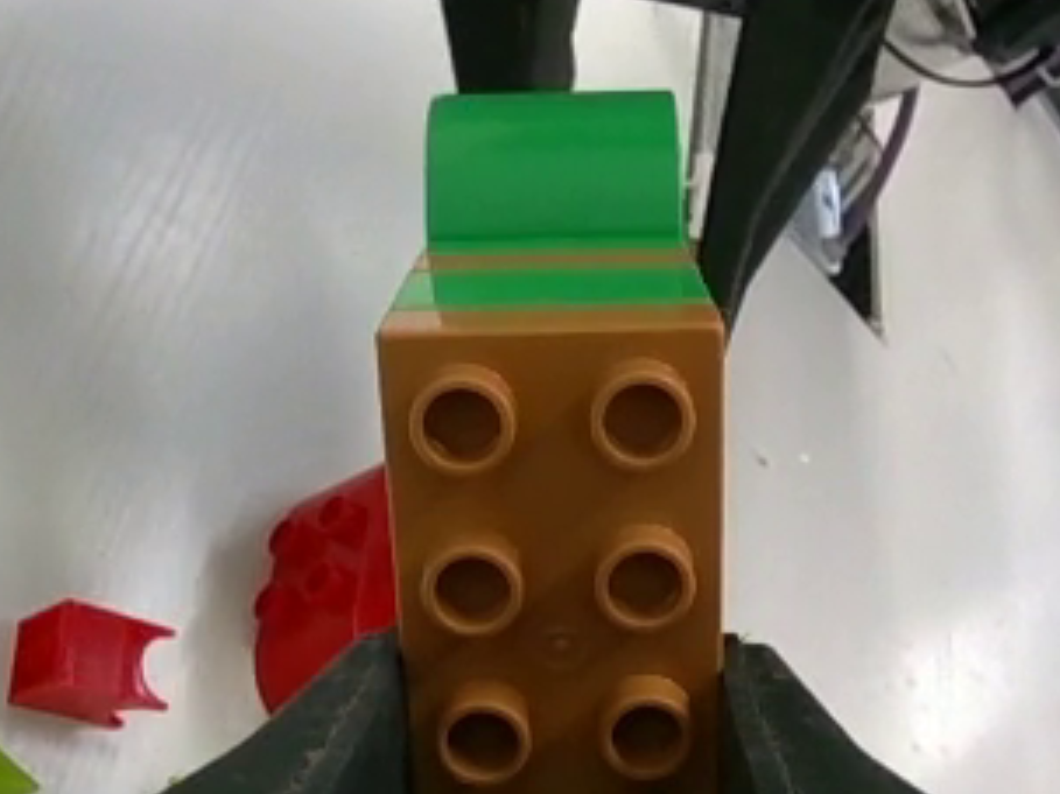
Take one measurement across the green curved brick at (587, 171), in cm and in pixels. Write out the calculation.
Physical size ~ 3.1 cm
Edges: (427, 175), (678, 170)
Size in pixels = sqrt((678 - 427)**2 + (175 - 170)**2) = 251 px
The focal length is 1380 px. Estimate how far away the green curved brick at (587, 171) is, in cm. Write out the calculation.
Depth = focal length * physical size / size in pixels = 1380 * 3.1 / 251 = 17.0 cm
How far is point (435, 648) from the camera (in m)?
0.133
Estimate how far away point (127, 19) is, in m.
0.313
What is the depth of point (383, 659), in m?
0.138
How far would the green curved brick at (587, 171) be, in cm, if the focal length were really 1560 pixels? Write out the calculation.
Depth = focal length * physical size / size in pixels = 1560 * 3.1 / 251 = 19.3 cm
